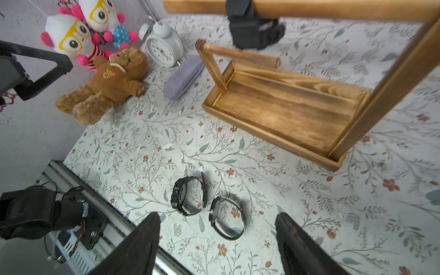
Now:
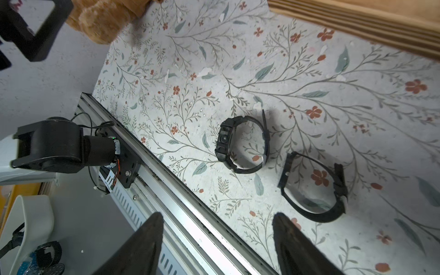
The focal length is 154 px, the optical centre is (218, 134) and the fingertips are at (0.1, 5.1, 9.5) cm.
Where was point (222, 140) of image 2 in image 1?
[175, 193]
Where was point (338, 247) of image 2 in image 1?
[247, 258]
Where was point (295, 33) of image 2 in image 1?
[219, 126]
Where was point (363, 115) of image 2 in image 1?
[252, 172]
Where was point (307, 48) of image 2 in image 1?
[225, 135]
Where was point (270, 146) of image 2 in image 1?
[208, 195]
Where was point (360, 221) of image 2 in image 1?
[256, 236]
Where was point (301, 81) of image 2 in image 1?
[223, 153]
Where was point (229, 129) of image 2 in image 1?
[180, 185]
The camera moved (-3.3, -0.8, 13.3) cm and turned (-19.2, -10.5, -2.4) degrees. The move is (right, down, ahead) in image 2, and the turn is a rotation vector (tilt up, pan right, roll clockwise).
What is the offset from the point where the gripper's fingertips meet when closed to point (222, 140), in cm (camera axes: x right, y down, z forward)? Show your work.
In image 1: (175, 193)
Lens distortion: small
With the camera's turn undone = (175, 193) rotated by (19.2, 10.5, 2.4) degrees = (205, 137)
Disparity in x = 205 - 222 = -17 px
Pixels from centre = 205 - 218 = -13 px
Depth = (focal length * move right - pixels from centre * move ahead) / disparity = (154 * (-3.3) - (-13) * 13.3) / (-17) = (-508.2 - (-172.9)) / (-17) = -335.3 / (-17) = 19.7 cm
Right of the camera ≈ 0.6 cm
Down from the camera ≈ 0.6 cm
Offset = (right, down, depth) - fingertips = (0.6, 0.6, 19.7) - (0.1, 5.1, 9.5) = (0.5, -4.5, 10.2) cm
Would the fingertips close on that exact spot? no
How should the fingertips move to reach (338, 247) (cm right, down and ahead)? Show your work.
In image 1: (247, 258)
Lens distortion: small
With the camera's turn undone = (247, 258) rotated by (19.2, 10.5, 2.4) degrees = (266, 194)
Disparity in x = 266 - 338 = -72 px
Pixels from centre = 266 - 218 = 48 px
Depth = (focal length * move right - pixels from centre * move ahead) / disparity = (154 * (-3.3) - 48 * 13.3) / (-72) = (-508.2 - 638.4) / (-72) = -1146.6 / (-72) = 15.9 cm
Right of the camera ≈ 12.4 cm
Down from the camera ≈ 10.8 cm
Offset = (right, down, depth) - fingertips = (12.4, 10.8, 15.9) - (0.1, 5.1, 9.5) = (12.3, 5.7, 6.4) cm
Would the fingertips close on that exact spot? no
